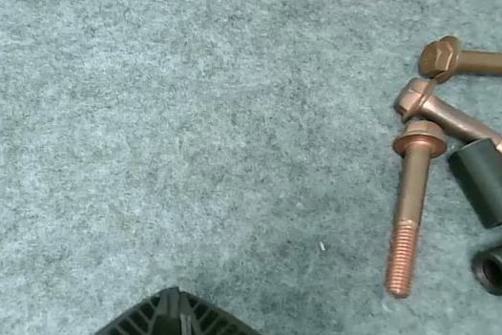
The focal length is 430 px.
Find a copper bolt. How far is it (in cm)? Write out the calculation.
Pixel: (422, 141)
Opposite edges: (385, 280), (425, 121)
Size in pixels = sqrt((425 - 385)**2 + (280 - 121)**2) = 164 px
Actual size ~ 7.0 cm
Depth = focal length * actual size / size in pixels = 430 * 7.0 / 164 = 18.4 cm
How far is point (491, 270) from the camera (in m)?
0.169
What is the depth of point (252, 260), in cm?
17.4
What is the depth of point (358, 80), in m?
0.209
